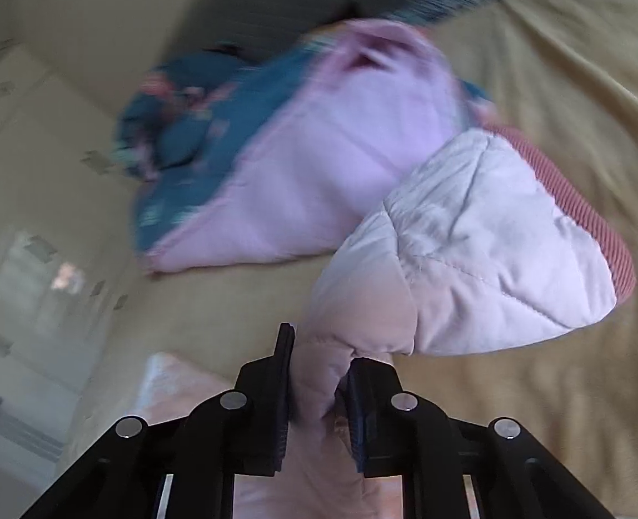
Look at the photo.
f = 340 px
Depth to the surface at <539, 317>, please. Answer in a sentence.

It's about 10.3 cm away.

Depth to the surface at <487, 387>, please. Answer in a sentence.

It's about 16.6 cm away.

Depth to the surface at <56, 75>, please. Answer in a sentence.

It's about 189.9 cm away.

